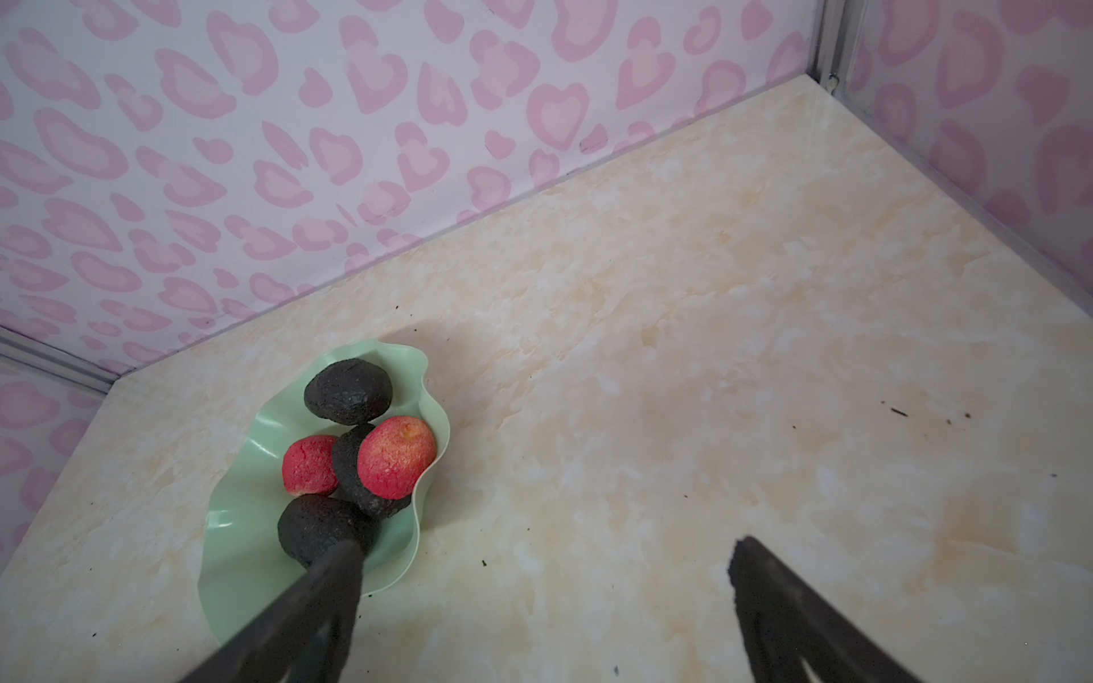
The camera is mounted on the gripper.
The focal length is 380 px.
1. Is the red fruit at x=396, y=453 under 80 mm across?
Yes
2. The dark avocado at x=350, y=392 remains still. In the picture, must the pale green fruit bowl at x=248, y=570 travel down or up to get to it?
Up
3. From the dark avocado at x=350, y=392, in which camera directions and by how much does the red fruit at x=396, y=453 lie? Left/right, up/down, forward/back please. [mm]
Right by 49 mm; down by 37 mm; back by 32 mm
